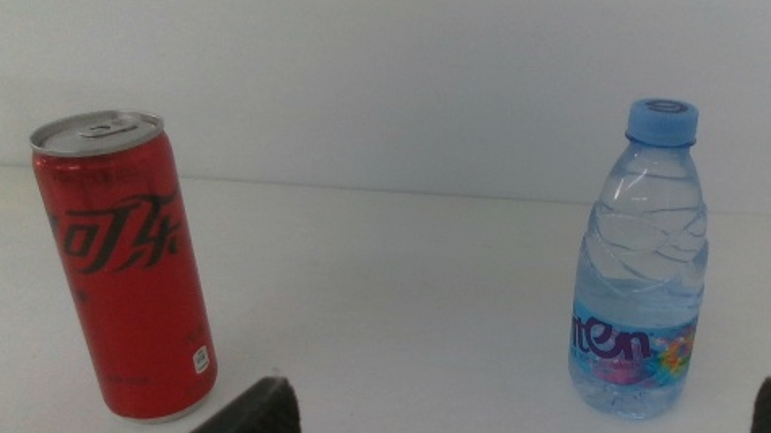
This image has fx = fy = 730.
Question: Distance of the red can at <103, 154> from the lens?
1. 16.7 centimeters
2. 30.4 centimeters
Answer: 2

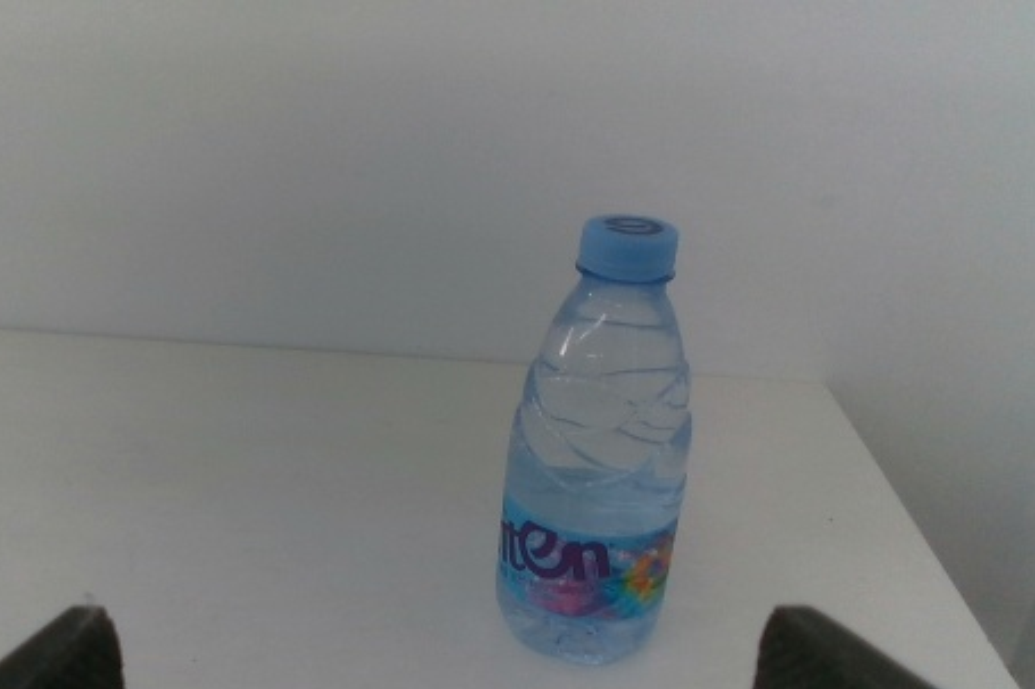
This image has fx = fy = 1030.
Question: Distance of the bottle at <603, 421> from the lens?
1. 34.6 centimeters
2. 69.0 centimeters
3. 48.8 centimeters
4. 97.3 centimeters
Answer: 1

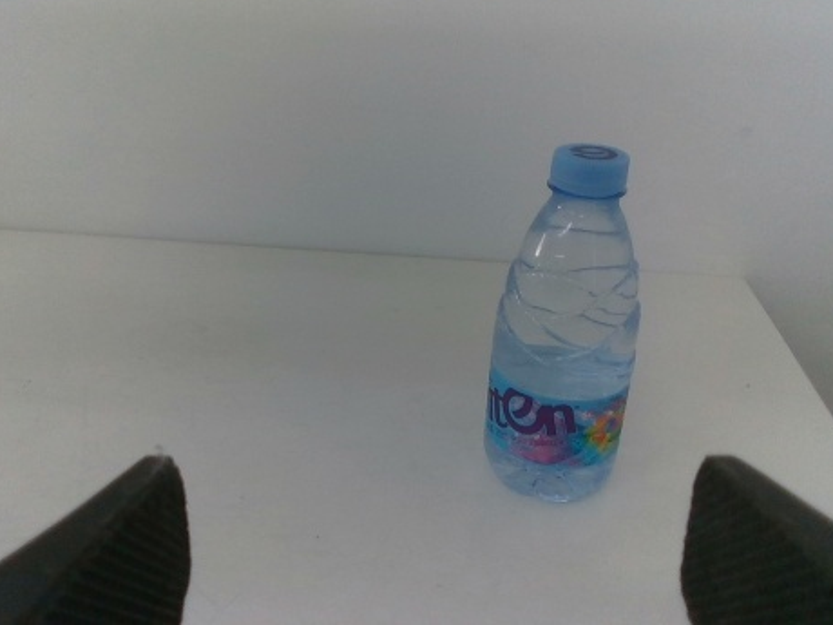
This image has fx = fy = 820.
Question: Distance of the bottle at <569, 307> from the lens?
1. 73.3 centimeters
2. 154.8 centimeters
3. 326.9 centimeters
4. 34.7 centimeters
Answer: 4

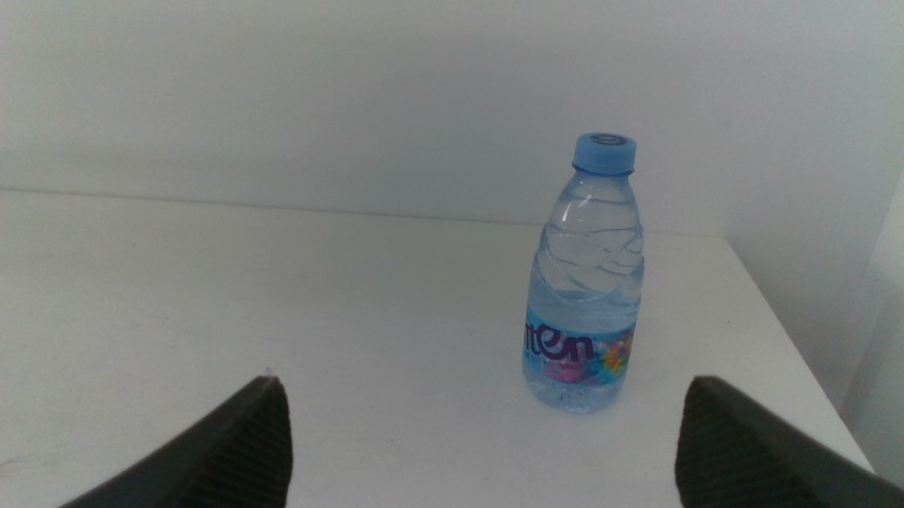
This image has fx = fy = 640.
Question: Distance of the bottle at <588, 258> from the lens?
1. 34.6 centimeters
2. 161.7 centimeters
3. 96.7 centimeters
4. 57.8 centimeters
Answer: 1

